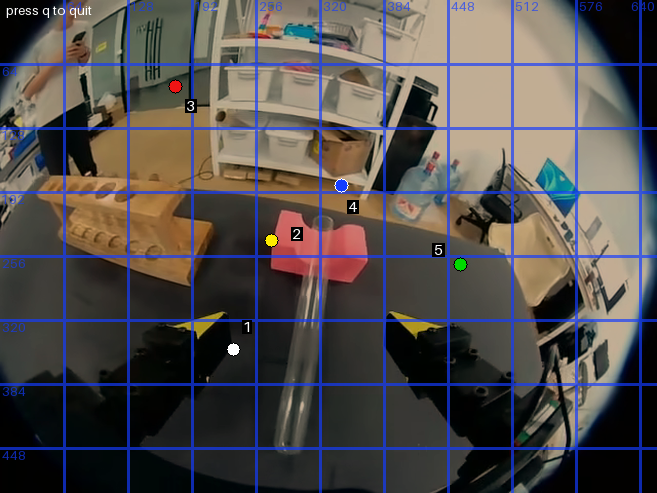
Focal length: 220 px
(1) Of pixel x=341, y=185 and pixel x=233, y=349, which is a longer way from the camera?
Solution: Pixel x=341, y=185 is farther.
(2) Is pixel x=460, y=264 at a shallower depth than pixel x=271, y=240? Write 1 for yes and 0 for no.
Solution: 0
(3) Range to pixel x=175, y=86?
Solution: Maybe 222.0 centimetres.
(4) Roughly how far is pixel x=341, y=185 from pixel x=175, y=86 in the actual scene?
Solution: Somewhere around 313.4 centimetres.
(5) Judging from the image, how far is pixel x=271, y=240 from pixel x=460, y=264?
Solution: About 26.4 centimetres, straight-line.
